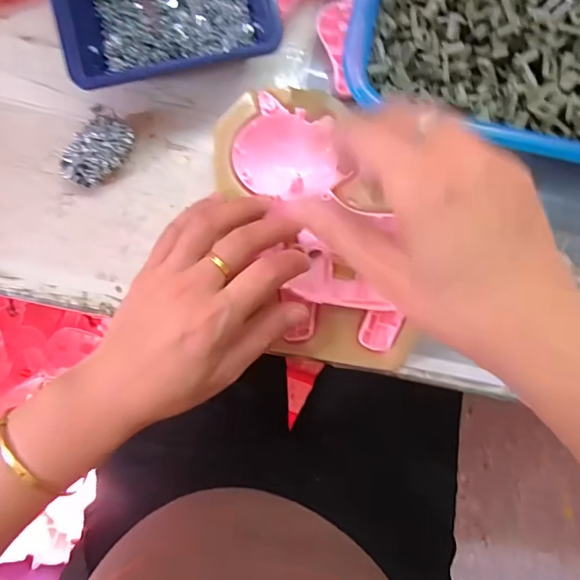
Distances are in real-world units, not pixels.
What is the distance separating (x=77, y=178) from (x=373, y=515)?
0.379 m

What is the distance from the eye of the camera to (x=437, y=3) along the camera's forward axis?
0.918 feet

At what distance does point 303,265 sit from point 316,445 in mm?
251

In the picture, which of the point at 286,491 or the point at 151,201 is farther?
the point at 286,491

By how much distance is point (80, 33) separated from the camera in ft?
0.925

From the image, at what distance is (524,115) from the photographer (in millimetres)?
299

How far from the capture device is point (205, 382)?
0.255 metres

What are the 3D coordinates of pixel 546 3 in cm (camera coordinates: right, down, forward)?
(16.7, -18.7, 27.7)

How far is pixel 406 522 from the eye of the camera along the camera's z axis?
43.6 centimetres

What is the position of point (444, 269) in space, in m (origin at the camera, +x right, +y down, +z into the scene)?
(0.061, -0.009, 0.178)

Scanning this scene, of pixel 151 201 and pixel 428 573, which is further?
pixel 428 573

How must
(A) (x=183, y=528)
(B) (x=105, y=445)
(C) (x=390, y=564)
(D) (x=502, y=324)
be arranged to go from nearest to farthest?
(D) (x=502, y=324) → (B) (x=105, y=445) → (A) (x=183, y=528) → (C) (x=390, y=564)

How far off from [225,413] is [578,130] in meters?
0.366

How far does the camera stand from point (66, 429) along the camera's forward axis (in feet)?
0.812

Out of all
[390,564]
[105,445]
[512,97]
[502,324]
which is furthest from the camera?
[390,564]

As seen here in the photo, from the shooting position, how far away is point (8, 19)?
0.320 metres

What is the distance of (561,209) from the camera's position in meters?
0.345

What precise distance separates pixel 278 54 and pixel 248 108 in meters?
0.082

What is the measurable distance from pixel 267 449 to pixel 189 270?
25.7 centimetres

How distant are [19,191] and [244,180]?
176 millimetres

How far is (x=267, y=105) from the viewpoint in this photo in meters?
0.285

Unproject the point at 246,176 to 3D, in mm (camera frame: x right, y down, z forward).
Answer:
(-29, -74, 284)

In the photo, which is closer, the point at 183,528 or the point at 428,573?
the point at 183,528
